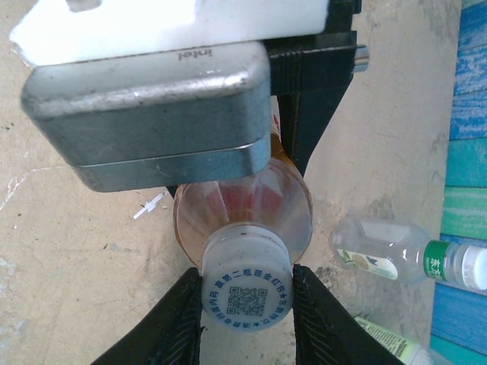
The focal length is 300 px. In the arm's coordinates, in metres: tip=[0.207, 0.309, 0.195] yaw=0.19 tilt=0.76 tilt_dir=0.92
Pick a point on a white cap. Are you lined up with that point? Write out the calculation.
White cap: pixel (245, 289)
Going straight down, the gripper lands at: (248, 282)
Gap right in the image ≈ -0.005 m
Gap up in the image ≈ 0.000 m
Image right, in the arm's axes = (cos(yaw), sin(yaw)) = (cos(0.19), sin(0.19)) = (0.982, 0.189)
Image up, in the arm's axes = (-sin(yaw), cos(yaw)) = (-0.189, 0.982)
Move = gap right × image right + gap up × image up = -0.005 × (0.982, 0.189) + 0.000 × (-0.189, 0.982) = (-0.005, -0.001) m
New position = tip + move = (0.207, 0.309) + (-0.005, -0.001) = (0.202, 0.308) m
Distance to move = √((-0.005)² + (-0.001)²) = 0.005 m
Lined up (within 0.02 m)? 0.005 < 0.02, so yes
